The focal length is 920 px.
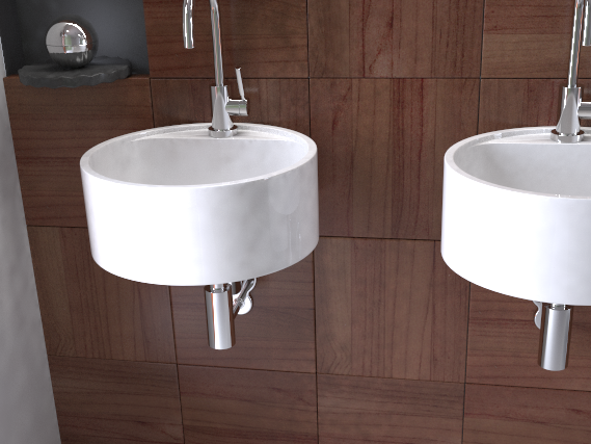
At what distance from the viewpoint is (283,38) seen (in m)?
1.74

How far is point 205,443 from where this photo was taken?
6.88 ft

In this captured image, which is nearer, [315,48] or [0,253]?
[315,48]

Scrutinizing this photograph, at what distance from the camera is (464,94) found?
1717 millimetres

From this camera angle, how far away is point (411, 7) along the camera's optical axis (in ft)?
5.52

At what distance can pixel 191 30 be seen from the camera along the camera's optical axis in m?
1.54

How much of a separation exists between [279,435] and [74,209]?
2.21 ft

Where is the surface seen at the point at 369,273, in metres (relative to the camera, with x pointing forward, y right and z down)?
(1.88, 0.15, 0.11)

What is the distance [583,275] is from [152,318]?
3.25 feet

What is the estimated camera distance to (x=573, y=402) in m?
1.89

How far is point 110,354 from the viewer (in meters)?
2.06

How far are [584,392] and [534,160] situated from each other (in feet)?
1.75

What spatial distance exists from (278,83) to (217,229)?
0.42m

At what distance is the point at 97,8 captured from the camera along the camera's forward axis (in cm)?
191

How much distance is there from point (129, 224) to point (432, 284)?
0.67 m

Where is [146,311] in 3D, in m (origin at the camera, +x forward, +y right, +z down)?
(2.00, -0.33, 0.20)

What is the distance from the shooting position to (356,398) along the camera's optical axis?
6.50 ft

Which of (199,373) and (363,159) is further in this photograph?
(199,373)

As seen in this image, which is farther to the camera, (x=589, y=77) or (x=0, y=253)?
(x=0, y=253)

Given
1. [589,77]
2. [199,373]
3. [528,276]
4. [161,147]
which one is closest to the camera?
[528,276]

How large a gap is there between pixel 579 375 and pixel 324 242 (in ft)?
1.91

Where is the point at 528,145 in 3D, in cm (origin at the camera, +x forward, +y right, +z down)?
(165, 41, -13)

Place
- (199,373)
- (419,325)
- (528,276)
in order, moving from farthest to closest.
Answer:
(199,373)
(419,325)
(528,276)
